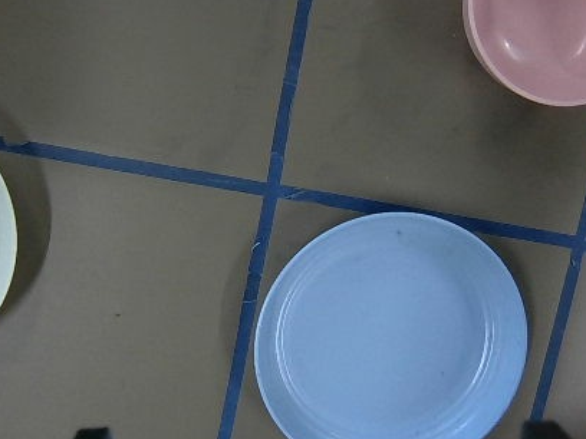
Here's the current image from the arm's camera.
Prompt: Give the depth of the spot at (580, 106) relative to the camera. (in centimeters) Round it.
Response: About 50 cm.

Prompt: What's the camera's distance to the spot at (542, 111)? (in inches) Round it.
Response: Around 20 in.

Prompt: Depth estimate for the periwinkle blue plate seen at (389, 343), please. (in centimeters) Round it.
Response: Approximately 51 cm.

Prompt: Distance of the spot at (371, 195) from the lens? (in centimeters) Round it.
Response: 50 cm.

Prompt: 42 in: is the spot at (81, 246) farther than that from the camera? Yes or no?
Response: no

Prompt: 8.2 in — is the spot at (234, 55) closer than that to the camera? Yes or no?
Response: no

